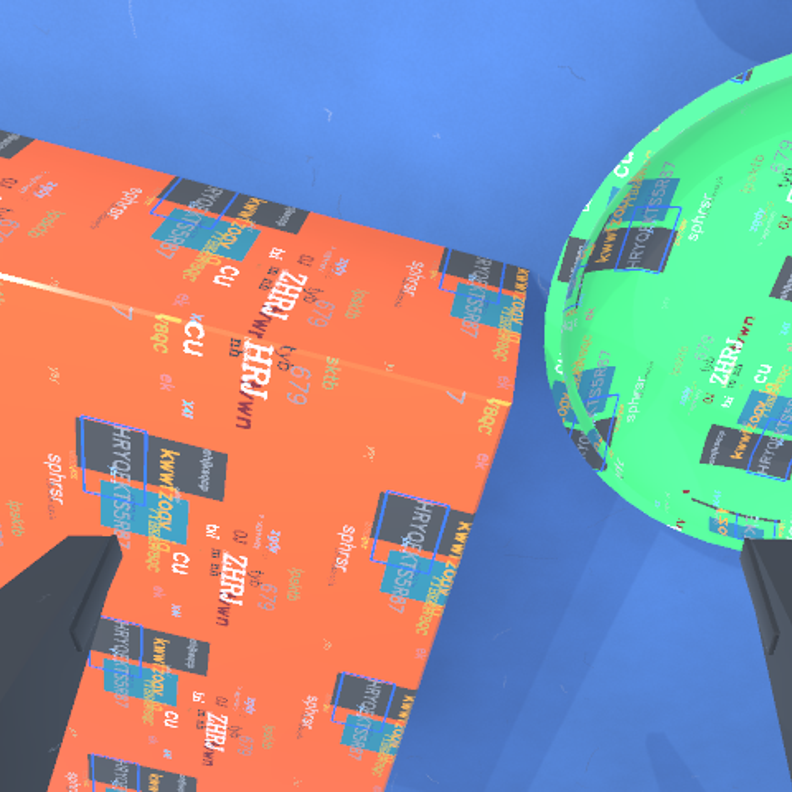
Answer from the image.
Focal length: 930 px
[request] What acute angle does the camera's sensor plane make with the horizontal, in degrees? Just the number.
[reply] 38
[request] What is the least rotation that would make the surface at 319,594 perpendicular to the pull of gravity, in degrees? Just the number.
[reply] 0
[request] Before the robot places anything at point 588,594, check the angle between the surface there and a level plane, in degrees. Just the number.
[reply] 0
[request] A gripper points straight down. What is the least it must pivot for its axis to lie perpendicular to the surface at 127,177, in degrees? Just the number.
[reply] 90
